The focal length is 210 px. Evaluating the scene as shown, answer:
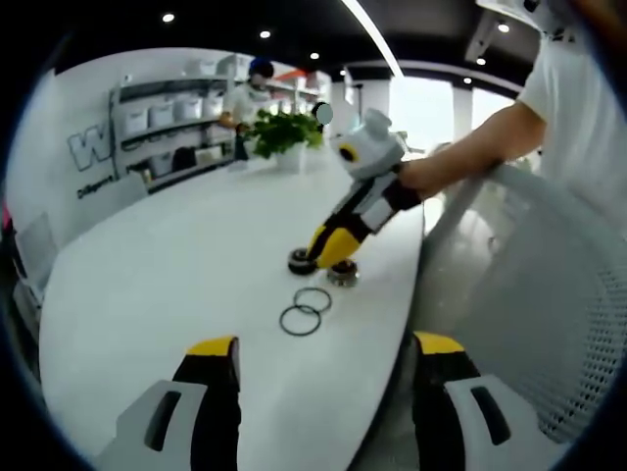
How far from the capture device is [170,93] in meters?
1.571

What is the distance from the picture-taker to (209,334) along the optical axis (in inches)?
7.50

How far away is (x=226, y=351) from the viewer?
84 millimetres

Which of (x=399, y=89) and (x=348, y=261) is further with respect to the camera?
(x=399, y=89)

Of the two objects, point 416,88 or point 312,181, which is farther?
point 416,88

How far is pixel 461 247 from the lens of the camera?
0.251m

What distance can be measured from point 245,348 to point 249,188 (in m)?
0.606

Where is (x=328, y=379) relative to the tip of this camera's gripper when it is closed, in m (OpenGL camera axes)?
(0.004, -0.062, -0.039)

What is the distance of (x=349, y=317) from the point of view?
21.6 centimetres

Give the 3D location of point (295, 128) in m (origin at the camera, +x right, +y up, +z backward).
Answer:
(-0.104, 0.473, -0.778)

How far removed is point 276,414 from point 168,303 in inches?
8.16

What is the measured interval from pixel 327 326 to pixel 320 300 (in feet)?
0.128

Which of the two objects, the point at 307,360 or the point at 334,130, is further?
the point at 334,130

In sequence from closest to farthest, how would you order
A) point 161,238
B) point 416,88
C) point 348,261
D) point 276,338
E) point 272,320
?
point 276,338
point 272,320
point 348,261
point 161,238
point 416,88

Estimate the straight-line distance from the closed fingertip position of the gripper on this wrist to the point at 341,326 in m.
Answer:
0.098

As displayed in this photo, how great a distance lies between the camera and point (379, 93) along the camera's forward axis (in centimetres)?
406.9

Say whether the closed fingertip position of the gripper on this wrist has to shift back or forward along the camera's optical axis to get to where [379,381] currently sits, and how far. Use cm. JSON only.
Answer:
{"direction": "forward", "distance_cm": 3.3}

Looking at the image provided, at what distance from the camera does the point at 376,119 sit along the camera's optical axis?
0.658 feet

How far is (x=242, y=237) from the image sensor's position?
1.244ft

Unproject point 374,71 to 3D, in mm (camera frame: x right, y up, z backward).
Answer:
(1362, 4251, -3802)

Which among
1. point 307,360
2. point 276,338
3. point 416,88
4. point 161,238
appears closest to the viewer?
point 307,360

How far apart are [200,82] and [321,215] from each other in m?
2.528

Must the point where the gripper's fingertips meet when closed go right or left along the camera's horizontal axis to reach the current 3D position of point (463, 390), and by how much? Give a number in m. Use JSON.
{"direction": "right", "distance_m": 0.048}

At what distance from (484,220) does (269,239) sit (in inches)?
13.76

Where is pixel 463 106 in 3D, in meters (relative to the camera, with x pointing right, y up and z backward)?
(3.303, 3.098, -3.182)

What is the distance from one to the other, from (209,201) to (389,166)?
0.580m

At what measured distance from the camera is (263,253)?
1.080 feet
